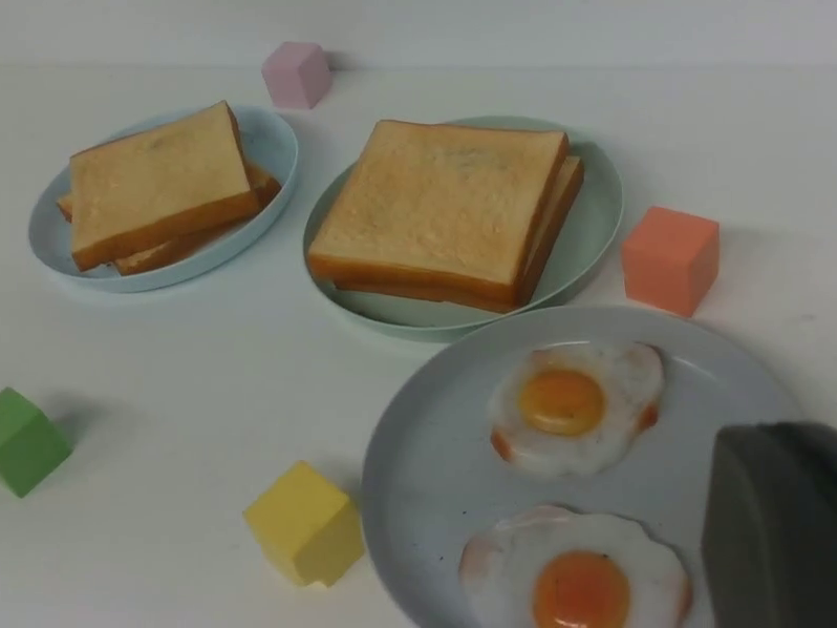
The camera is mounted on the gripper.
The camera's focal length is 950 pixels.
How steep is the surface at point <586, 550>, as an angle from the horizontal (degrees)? 8 degrees.
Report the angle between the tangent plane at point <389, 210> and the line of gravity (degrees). 82 degrees.
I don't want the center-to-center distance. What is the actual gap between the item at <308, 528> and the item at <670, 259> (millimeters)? 179 mm.
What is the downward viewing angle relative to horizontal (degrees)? 43 degrees.
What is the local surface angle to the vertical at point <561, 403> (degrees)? 87 degrees.
